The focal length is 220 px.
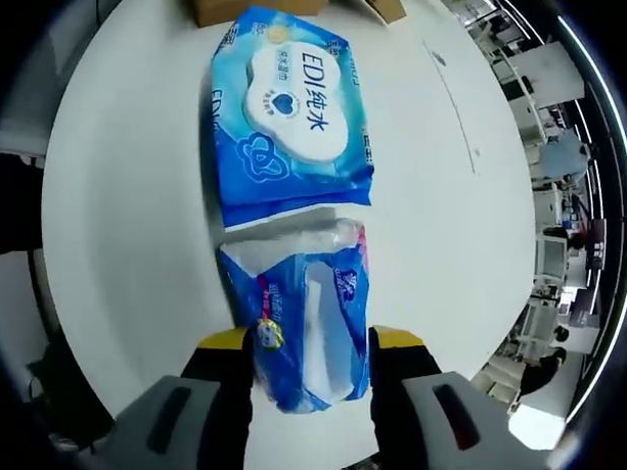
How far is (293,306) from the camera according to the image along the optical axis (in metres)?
0.11

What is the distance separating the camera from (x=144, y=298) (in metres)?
0.12

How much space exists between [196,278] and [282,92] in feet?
0.47

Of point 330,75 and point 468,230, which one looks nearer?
point 330,75

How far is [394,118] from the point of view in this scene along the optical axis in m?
0.20

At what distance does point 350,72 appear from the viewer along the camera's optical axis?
0.14 m

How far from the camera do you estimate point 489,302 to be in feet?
0.99

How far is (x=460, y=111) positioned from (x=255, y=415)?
0.52 m

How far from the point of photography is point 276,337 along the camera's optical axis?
4.19 inches

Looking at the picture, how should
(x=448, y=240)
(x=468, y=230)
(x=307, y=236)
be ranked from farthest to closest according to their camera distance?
(x=468, y=230) → (x=448, y=240) → (x=307, y=236)

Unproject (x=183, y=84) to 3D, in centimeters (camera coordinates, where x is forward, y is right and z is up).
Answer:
(12.9, -11.4, 13.4)

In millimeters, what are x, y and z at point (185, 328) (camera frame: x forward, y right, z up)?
(136, -100, -74)

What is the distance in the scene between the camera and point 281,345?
0.11 metres

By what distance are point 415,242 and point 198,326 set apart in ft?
0.72

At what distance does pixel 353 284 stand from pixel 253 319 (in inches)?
2.43

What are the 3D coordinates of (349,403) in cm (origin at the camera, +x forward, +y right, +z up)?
(19.1, 4.2, -19.5)

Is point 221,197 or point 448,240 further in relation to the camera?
point 448,240

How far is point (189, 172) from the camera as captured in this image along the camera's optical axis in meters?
0.14

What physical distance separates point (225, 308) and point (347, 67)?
21.9cm

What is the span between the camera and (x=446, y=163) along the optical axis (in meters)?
0.24

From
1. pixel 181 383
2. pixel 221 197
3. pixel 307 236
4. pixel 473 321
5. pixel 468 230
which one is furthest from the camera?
pixel 473 321

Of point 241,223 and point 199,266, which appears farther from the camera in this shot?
point 199,266

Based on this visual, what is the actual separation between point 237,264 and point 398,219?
0.515 feet
